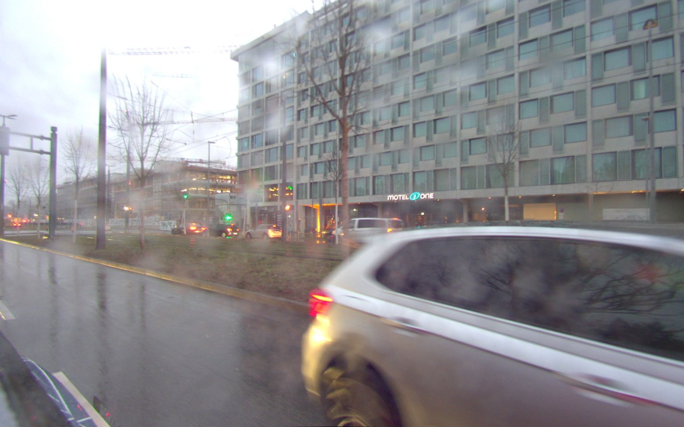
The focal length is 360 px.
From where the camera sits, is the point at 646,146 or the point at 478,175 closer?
the point at 646,146

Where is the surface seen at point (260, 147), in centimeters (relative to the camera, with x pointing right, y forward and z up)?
(-1382, 6459, 1146)

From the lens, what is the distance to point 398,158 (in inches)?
1707

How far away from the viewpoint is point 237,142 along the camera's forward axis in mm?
69907

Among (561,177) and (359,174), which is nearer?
(561,177)

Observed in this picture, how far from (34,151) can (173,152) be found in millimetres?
15170

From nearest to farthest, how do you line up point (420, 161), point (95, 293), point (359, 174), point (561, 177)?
1. point (95, 293)
2. point (561, 177)
3. point (420, 161)
4. point (359, 174)

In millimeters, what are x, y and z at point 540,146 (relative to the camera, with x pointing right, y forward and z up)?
(19011, 33224, 5970)

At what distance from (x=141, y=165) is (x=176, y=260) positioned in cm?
396

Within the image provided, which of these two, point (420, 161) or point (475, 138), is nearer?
point (475, 138)

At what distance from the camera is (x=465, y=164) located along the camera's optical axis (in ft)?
123

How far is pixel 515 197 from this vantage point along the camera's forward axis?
116 ft

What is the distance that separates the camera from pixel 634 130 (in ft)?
94.4

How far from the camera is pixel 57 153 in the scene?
2356 cm

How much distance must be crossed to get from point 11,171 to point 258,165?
118ft

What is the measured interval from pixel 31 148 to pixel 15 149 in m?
0.77

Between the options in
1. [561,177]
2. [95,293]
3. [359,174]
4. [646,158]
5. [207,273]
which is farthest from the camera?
[359,174]

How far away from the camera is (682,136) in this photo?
26.7 meters

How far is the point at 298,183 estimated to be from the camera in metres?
54.9

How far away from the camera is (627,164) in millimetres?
28915

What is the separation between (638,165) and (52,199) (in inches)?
1704

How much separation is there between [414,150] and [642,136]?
20299 mm

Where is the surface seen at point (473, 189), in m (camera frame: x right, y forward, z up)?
(14.36, 37.27, 2.29)
